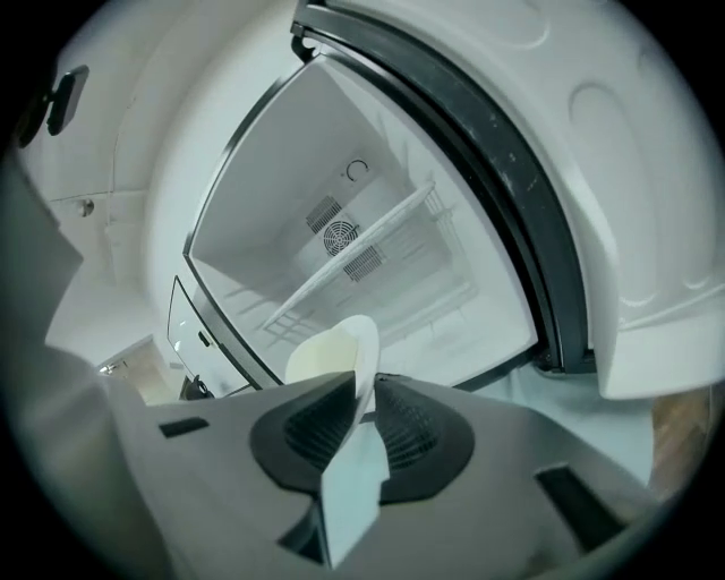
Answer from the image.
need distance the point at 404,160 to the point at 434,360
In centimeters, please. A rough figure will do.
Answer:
About 29 cm
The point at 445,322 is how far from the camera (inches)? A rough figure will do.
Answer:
About 12 in
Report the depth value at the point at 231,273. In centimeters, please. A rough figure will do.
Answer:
About 29 cm
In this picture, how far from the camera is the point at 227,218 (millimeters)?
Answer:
About 235 mm
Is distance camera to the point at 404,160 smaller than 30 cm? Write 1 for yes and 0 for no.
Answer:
1
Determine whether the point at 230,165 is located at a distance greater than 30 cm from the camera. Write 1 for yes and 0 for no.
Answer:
0
